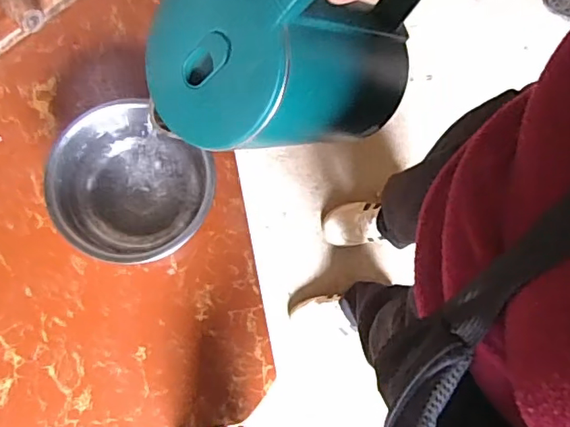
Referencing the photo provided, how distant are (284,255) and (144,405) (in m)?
0.70

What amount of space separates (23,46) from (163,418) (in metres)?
0.45

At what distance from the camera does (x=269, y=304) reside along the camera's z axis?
117.6 centimetres

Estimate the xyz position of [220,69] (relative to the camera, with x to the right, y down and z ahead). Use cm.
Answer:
(-4.6, -10.4, 38.4)

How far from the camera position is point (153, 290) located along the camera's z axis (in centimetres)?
55.9

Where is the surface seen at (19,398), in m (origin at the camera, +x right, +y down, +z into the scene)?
(-0.270, 0.189, 0.528)

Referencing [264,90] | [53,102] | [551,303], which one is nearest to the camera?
[551,303]

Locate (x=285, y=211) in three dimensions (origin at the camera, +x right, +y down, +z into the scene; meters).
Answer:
(0.001, -0.004, 1.219)

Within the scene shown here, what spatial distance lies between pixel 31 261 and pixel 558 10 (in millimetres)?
1330

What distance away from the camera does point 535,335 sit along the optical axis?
218 mm

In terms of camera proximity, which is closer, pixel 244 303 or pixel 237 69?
pixel 237 69

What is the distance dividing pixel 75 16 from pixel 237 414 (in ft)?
1.59

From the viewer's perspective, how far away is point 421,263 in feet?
1.35

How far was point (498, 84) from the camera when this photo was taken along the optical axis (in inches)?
53.04

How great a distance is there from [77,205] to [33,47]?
0.719ft

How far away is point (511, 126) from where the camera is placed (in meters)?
0.30

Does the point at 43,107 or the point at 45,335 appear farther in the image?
the point at 43,107

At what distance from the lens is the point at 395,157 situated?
127.4 cm

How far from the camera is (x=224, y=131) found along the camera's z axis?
0.40m

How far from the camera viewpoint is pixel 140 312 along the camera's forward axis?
1.816 ft

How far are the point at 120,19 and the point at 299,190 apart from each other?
0.67 meters

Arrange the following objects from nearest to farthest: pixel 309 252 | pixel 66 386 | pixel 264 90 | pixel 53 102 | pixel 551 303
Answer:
1. pixel 551 303
2. pixel 264 90
3. pixel 66 386
4. pixel 53 102
5. pixel 309 252
